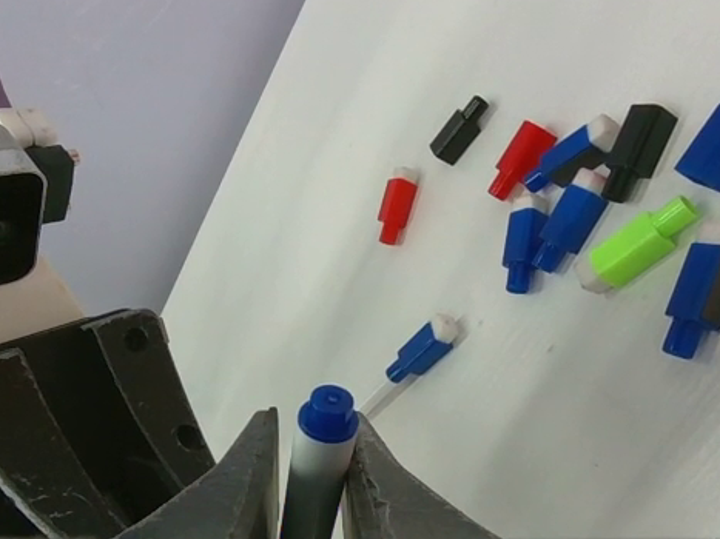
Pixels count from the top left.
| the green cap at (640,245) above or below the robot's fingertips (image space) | Above |
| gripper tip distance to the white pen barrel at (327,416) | 5cm |
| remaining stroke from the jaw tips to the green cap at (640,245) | 8cm |
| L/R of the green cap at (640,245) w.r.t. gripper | Right |
